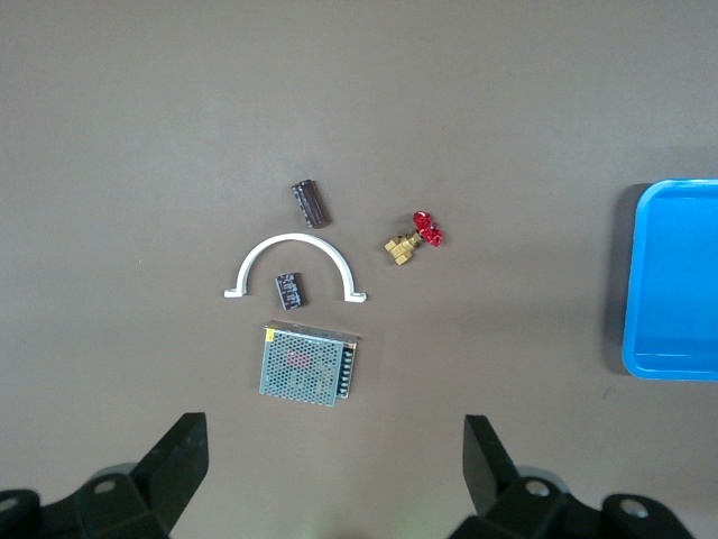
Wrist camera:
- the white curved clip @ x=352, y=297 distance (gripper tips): 0.437 metres.
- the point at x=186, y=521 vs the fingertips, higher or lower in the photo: Lower.
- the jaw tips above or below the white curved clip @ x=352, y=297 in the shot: Below.
